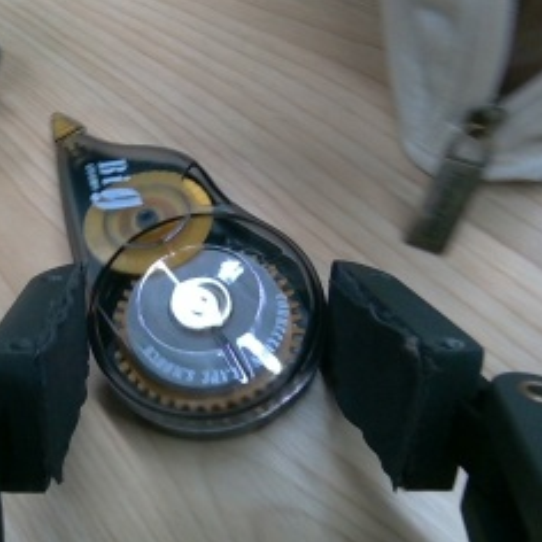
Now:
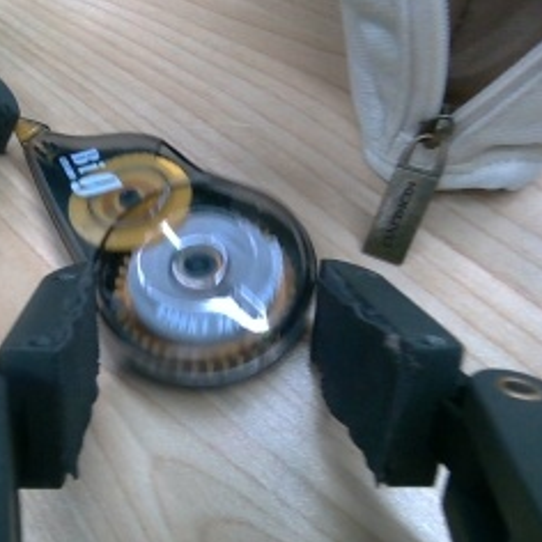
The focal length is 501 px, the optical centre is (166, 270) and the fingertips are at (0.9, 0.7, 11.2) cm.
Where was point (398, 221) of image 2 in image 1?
[442, 212]
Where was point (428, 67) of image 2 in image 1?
[484, 56]
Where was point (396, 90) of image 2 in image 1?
[447, 79]
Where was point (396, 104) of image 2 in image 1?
[445, 93]
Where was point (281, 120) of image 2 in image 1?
[316, 111]
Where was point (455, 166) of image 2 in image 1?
[502, 157]
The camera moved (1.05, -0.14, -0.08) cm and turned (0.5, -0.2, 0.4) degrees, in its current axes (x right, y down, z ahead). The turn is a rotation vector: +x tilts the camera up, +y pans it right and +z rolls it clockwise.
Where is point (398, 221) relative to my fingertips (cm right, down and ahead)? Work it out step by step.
Same point in image 1: (442, 212)
Lens distortion: small
With the camera's turn undone = (442, 212) rotated by (-0.5, 0.2, -0.4) degrees = (444, 214)
Disparity in x = 444 - 398 = 46 px
Pixels from centre = 444 - 166 = 278 px
Depth = (focal length × move right - pixels from centre × move ahead) / disparity = (501 × 1.05 - 278 × (-0.08)) / 46 = (526.05 - (-22.24)) / 46 = 548.29 / 46 = 11.9 cm
Right of the camera = (x - centre x) × depth / focal length = (398 - 166) × 11.9 / 501 = 5.5 cm
Down from the camera = (y - centre y) × depth / focal length = (221 - 270) × 11.9 / 501 = -1.2 cm
From the fingertips = (right, down, depth) - fingertips = (5.5, -1.2, 11.9) - (0.9, 0.7, 11.2) = (4.6, -1.9, 0.7) cm
If I closed now, would that point be between the fingertips? maybe
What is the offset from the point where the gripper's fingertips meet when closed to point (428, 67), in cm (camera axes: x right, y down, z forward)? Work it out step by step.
Same point in image 1: (484, 56)
Lens distortion: small
With the camera's turn undone = (484, 56) rotated by (-0.5, 0.2, -0.4) degrees = (484, 58)
Disparity in x = 484 - 428 = 56 px
Pixels from centre = 484 - 166 = 318 px
Depth = (focal length × move right - pixels from centre × move ahead) / disparity = (501 × 1.05 - 318 × (-0.08)) / 56 = (526.05 - (-25.44)) / 56 = 551.49 / 56 = 9.8 cm
Right of the camera = (x - centre x) × depth / focal length = (428 - 166) × 9.8 / 501 = 5.1 cm
Down from the camera = (y - centre y) × depth / focal length = (67 - 270) × 9.8 / 501 = -4.0 cm
From the fingertips = (right, down, depth) - fingertips = (5.1, -4.0, 9.8) - (0.9, 0.7, 11.2) = (4.2, -4.7, -1.4) cm
If I closed now, would that point be between the fingertips? no
